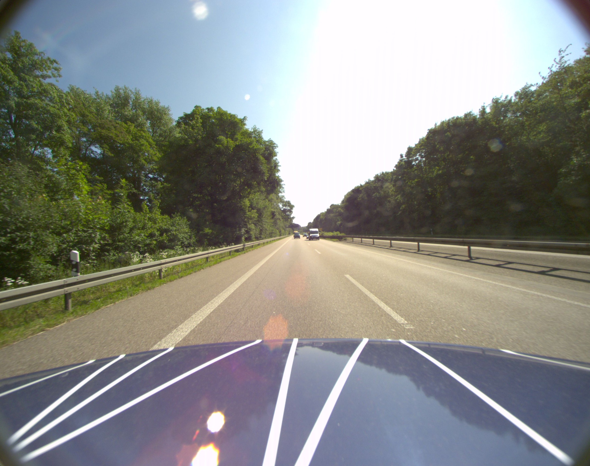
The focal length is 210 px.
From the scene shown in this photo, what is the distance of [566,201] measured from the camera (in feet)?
56.2

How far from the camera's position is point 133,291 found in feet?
20.8

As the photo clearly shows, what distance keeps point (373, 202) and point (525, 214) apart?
47.9 metres

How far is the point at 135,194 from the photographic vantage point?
114 ft

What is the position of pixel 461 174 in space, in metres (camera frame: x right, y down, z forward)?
(27.42, -10.07, 34.41)

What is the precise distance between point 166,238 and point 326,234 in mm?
42052

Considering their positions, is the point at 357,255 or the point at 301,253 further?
the point at 301,253

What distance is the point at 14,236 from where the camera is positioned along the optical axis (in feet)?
16.4

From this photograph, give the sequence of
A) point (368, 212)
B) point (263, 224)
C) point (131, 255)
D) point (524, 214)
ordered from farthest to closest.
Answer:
point (368, 212)
point (263, 224)
point (524, 214)
point (131, 255)

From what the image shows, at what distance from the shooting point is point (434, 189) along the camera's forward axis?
124ft

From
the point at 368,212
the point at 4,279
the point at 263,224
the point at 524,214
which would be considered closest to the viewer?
the point at 4,279

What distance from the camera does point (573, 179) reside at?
16.8 meters

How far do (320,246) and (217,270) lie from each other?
624 inches

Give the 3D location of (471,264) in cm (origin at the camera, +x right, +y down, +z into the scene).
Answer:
(738, 124, 871)

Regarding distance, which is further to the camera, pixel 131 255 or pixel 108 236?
pixel 131 255

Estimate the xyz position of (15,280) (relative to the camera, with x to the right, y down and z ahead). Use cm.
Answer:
(-676, 109, 499)

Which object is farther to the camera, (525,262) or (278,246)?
(278,246)

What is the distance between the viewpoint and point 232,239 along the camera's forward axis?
20.3 meters

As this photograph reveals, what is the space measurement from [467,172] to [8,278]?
46.7m

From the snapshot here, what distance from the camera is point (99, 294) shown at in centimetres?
583

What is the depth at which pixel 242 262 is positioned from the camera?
12577 millimetres

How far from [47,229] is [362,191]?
7133 centimetres

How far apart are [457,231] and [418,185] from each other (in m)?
11.5
